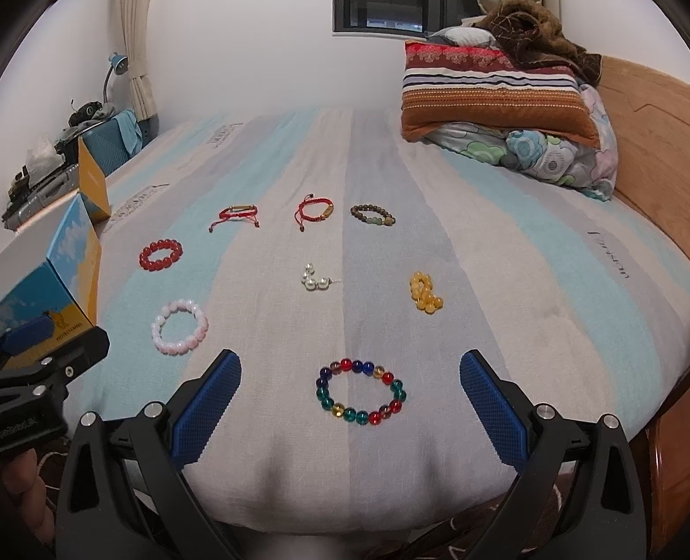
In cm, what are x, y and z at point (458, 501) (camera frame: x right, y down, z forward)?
(7.8, 15.6, 13.1)

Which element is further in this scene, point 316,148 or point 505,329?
point 316,148

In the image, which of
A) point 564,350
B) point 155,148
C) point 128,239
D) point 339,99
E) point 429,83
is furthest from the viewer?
point 339,99

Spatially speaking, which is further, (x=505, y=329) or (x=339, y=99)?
(x=339, y=99)

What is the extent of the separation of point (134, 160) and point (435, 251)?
3.981 feet

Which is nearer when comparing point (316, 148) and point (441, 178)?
point (441, 178)

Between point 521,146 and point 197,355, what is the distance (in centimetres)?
88.0

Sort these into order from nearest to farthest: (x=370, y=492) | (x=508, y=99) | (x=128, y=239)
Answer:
(x=370, y=492) → (x=128, y=239) → (x=508, y=99)

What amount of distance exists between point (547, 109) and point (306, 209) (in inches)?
28.81

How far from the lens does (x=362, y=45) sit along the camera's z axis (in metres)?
0.881

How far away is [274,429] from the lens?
0.179m

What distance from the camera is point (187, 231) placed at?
38.2cm

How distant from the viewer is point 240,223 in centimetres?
38.7

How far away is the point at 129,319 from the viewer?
0.248m

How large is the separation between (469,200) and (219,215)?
45.3cm

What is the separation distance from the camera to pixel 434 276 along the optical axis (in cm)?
30.3

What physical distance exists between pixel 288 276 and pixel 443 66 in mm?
907

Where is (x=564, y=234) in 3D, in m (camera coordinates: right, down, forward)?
(0.413, -0.086, 0.385)

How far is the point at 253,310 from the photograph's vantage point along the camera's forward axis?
0.265 meters

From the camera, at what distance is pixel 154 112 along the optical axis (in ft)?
3.135

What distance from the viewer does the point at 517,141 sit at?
601 mm

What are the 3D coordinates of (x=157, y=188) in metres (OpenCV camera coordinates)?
(-0.502, -0.242, 0.571)

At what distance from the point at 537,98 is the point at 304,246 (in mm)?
779
